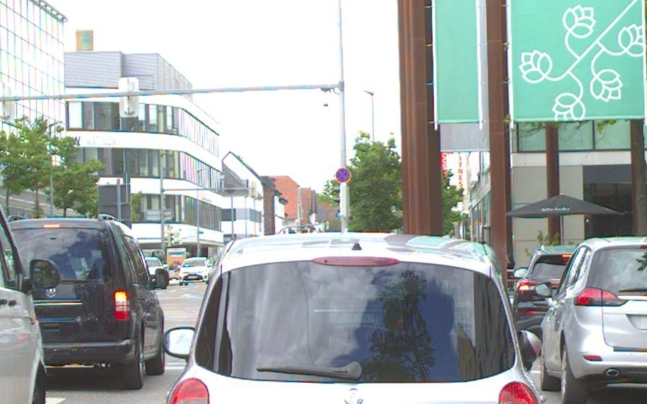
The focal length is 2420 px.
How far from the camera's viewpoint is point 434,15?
2528 inches

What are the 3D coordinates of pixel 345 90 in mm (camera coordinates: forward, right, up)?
(64714, 584, 2940)

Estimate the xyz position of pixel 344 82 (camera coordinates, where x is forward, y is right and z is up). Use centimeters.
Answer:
(6461, 57, 315)

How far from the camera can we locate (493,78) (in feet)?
211

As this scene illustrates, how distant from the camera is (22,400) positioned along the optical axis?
45.8 ft

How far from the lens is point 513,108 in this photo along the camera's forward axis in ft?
262

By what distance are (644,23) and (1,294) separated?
52058mm

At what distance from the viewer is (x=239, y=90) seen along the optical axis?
213 ft

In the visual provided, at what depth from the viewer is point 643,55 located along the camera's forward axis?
6419cm

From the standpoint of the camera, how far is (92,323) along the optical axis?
25420 millimetres

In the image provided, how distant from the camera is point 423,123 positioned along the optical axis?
78.2 meters

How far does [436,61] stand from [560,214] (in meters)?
14.5

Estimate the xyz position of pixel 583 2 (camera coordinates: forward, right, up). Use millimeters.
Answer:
(64253, 6895, 5265)

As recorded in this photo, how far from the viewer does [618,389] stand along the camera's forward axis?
23.4 meters

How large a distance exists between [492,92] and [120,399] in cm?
4102
